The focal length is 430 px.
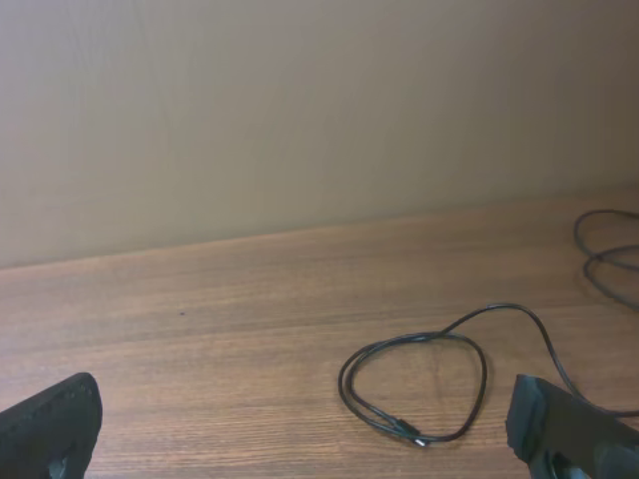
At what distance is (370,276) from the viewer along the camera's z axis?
1.600 ft

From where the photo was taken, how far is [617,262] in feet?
1.434

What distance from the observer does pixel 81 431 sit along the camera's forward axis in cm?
8.6

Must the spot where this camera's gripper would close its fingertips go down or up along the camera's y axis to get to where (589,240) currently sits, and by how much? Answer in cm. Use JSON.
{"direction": "up", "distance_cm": 3.4}

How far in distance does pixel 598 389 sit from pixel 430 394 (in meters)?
0.116

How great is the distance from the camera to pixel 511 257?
0.476m

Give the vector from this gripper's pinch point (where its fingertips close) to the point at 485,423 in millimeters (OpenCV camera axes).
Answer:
(115, 91, 201)

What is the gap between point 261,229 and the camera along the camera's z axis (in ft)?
2.130

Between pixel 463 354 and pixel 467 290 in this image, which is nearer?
pixel 463 354

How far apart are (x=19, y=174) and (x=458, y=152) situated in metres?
0.630

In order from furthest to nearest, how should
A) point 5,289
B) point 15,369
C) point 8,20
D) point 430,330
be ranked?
point 5,289, point 8,20, point 15,369, point 430,330

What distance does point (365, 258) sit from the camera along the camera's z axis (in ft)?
1.721

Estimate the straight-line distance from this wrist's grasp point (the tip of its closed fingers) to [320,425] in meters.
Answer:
0.242

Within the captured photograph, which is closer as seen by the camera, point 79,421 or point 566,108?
point 79,421

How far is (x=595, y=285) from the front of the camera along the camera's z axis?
40.9 centimetres

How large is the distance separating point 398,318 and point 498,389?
0.115 metres

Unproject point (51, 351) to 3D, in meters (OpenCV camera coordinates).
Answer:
(-0.286, 0.120, 0.451)

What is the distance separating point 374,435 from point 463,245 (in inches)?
11.23

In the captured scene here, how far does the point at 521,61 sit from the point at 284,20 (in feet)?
0.976

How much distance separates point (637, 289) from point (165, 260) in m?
0.552

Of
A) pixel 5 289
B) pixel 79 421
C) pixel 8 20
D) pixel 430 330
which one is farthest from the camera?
pixel 5 289

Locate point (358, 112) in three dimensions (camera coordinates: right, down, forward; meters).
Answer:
(0.051, -0.167, 0.569)

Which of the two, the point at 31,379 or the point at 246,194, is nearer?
the point at 31,379

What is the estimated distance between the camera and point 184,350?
42.0 centimetres

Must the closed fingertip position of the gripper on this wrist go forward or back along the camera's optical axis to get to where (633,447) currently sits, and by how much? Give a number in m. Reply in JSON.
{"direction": "back", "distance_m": 0.031}

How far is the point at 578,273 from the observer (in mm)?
431

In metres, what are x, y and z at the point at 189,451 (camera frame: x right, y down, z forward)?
(-0.095, 0.155, 0.312)
